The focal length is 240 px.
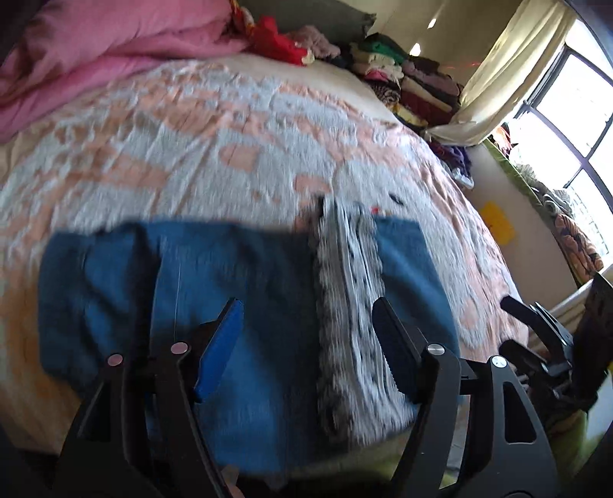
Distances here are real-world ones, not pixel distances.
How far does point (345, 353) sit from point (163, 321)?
0.379ft

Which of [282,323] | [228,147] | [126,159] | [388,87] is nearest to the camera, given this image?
[282,323]

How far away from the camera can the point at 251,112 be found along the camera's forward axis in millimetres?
321

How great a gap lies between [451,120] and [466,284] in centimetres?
180.8

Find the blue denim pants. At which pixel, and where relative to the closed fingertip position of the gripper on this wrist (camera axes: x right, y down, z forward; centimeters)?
(238, 276), offset (-4.6, -1.3, 2.5)

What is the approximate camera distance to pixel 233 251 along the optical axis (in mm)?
159

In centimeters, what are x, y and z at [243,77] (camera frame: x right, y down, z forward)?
(-13.5, -36.0, 40.2)

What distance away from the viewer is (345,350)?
14.9 cm

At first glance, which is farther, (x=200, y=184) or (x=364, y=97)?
(x=364, y=97)

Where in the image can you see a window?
(566, 126)

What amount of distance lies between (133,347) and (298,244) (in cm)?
14.2

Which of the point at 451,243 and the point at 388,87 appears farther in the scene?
the point at 388,87

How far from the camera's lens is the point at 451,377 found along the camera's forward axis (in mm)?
56

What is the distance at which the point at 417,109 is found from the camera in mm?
1450

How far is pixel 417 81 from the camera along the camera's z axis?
133.6 cm

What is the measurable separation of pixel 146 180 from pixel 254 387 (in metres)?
0.201

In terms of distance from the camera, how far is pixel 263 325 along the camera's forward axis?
0.150 metres

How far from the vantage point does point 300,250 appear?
0.189 m

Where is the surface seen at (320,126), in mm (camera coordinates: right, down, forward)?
(26, -213, 389)
